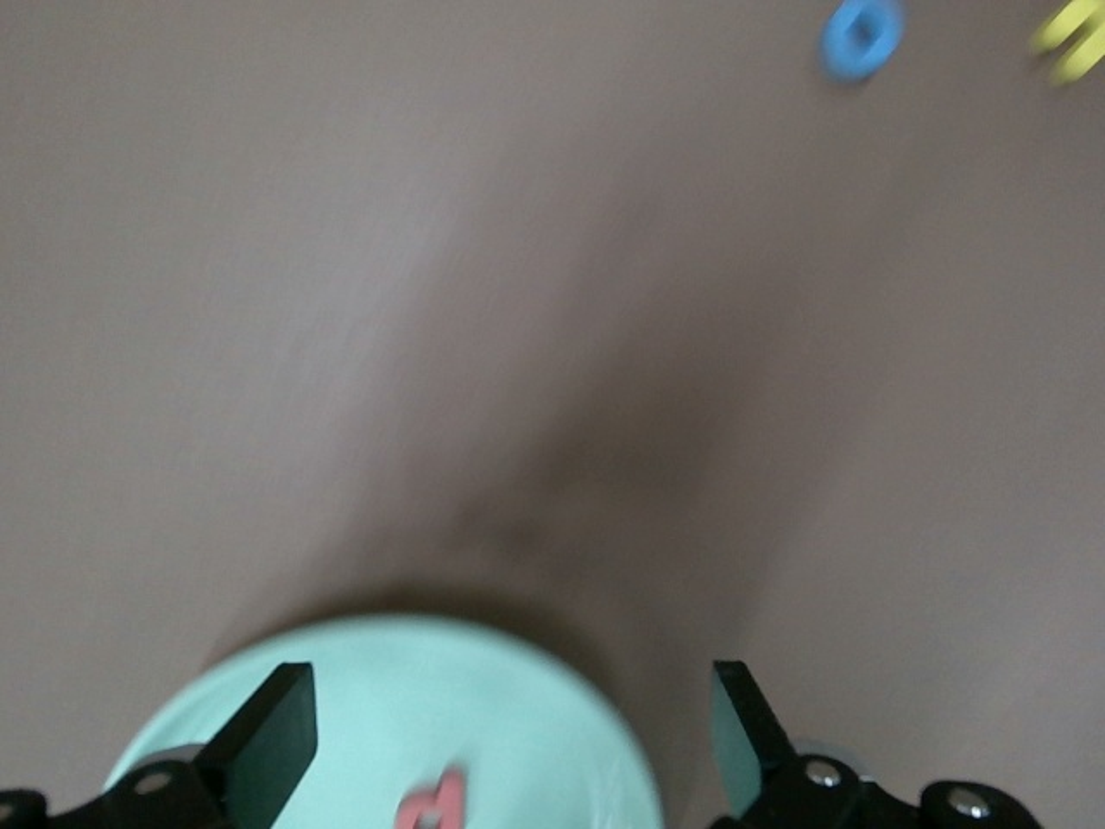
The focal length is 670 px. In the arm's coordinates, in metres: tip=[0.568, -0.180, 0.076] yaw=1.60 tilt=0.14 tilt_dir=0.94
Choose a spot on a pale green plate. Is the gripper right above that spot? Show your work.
Pale green plate: at (553, 724)
Where the gripper would land: (504, 553)
Gap right in the picture: about 0.015 m
Gap up in the picture: about -0.061 m
Picture right, in the arm's axes = (cos(yaw), sin(yaw)) = (cos(1.60), sin(1.60)) = (-0.029, 1.000)
Picture up, in the arm's axes = (-sin(yaw), cos(yaw)) = (-1.000, -0.029)
Move = gap right * picture right + gap up * picture up = 0.015 * (-0.029, 1.000) + (-0.061) * (-1.000, -0.029) = (0.061, 0.017) m
New position = tip + move = (0.568, -0.180) + (0.061, 0.017) = (0.629, -0.163) m
Length of the move = sqrt(0.061^2 + 0.017^2) = 0.063 m
Lined up (within 0.02 m)? 0.063 >= 0.02, so no
